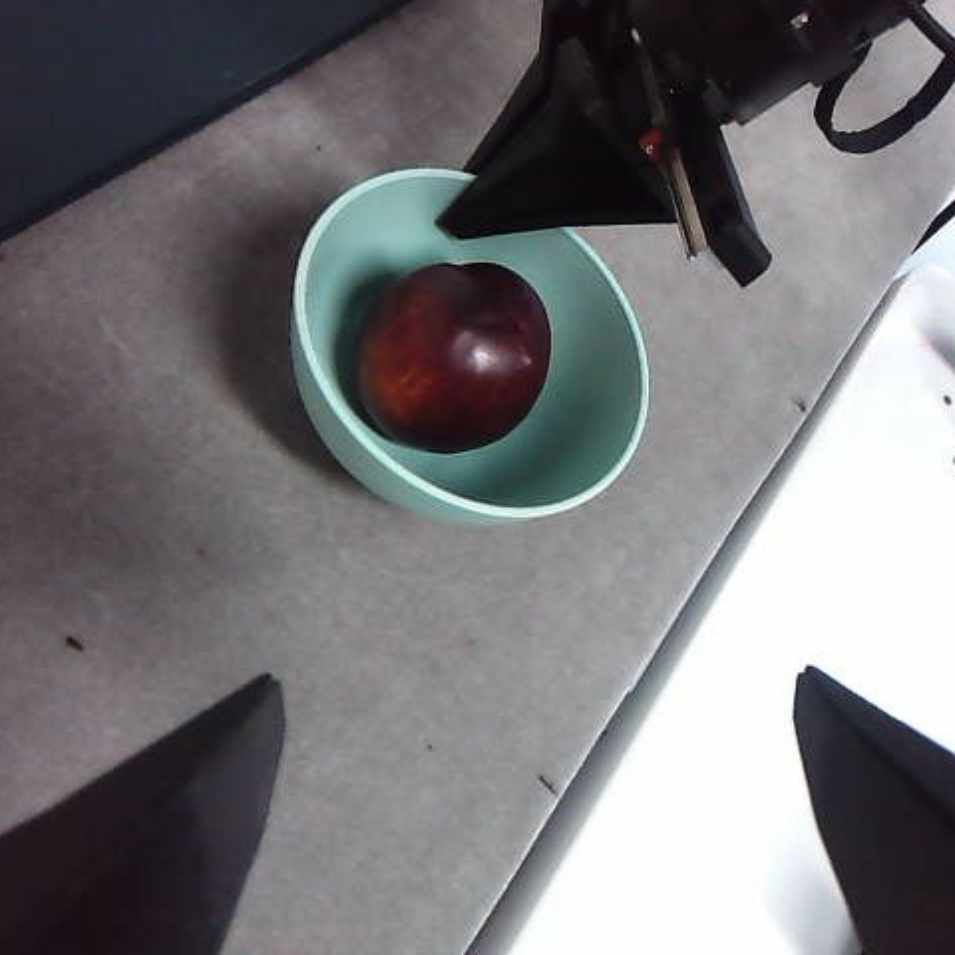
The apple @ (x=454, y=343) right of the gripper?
no
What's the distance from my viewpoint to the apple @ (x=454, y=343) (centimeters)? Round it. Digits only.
28
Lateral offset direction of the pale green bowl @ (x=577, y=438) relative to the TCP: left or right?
right
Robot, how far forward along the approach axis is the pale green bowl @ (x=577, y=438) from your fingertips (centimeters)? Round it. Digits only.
20
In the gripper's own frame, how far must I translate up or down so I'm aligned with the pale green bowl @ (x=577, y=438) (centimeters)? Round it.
3 down
